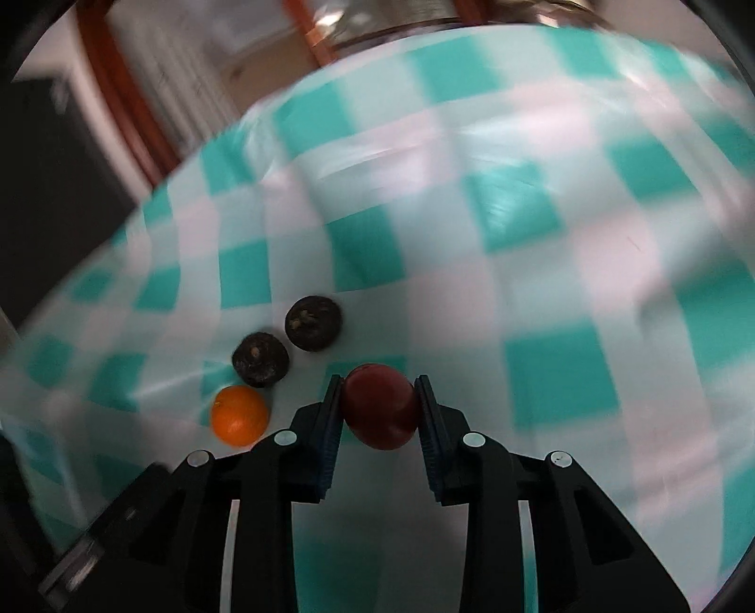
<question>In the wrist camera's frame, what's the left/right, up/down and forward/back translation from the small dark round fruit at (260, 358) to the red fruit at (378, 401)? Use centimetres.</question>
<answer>Right: 8.4 centimetres, then down: 0.1 centimetres, then back: 8.7 centimetres</answer>
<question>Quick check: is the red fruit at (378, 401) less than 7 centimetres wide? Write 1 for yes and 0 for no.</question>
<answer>1</answer>
